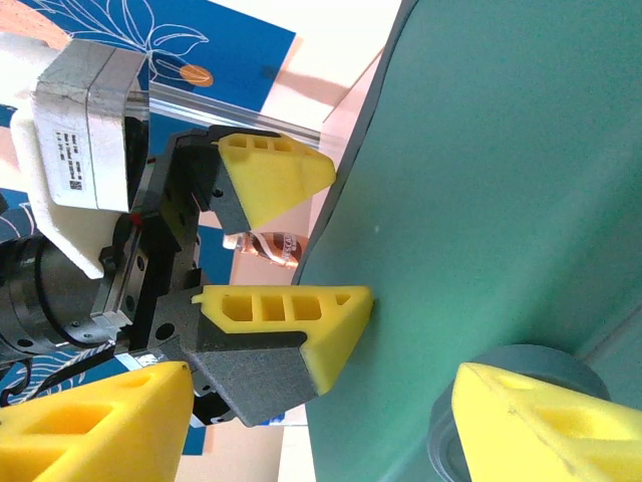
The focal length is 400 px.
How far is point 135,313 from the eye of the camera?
0.151 metres

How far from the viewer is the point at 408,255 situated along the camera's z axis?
0.135m

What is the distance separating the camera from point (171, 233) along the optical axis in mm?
171

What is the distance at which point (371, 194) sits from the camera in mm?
171

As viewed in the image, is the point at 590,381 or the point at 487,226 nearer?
the point at 590,381

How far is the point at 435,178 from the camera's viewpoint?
0.130 meters

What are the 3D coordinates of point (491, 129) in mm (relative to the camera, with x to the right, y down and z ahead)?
(48, -31, 110)

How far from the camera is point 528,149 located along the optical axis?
3.77 inches

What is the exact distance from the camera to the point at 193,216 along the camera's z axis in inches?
8.10

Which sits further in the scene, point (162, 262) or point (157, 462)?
point (162, 262)

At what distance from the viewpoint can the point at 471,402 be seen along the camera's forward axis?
8.4 centimetres

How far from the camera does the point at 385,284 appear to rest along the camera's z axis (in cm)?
14.6

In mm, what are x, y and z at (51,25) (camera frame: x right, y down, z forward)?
(-415, -334, 607)

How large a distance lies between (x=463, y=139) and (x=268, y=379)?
0.100m

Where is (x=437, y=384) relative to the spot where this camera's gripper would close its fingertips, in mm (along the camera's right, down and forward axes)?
(32, 6, 15)

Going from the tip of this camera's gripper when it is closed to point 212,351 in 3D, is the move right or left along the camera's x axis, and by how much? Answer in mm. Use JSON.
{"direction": "left", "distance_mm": 34}

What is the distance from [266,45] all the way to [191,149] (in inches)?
19.51

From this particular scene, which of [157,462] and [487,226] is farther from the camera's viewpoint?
[487,226]

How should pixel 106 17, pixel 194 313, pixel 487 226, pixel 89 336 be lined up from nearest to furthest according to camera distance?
pixel 487 226 → pixel 194 313 → pixel 89 336 → pixel 106 17

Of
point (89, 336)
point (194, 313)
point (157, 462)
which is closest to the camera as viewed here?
point (157, 462)

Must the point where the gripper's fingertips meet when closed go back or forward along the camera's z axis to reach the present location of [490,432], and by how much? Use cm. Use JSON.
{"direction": "back", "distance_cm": 1.9}

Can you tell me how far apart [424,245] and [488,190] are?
0.096 ft

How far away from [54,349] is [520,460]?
0.190 meters

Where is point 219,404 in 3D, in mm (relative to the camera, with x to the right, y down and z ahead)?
(-40, 65, 157)

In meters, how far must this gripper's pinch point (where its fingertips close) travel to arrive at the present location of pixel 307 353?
0.033

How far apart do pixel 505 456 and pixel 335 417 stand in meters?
0.104

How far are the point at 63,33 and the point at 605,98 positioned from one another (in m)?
0.779
